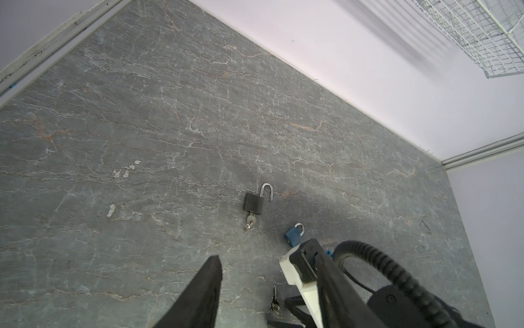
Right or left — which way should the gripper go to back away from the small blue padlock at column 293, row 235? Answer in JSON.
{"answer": "left"}
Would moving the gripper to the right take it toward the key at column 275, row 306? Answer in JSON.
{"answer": true}
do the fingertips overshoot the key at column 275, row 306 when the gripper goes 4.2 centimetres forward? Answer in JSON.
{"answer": false}
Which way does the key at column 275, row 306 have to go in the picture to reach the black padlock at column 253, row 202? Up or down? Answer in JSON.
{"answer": "up"}
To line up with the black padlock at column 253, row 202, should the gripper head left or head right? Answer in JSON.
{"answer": "left"}
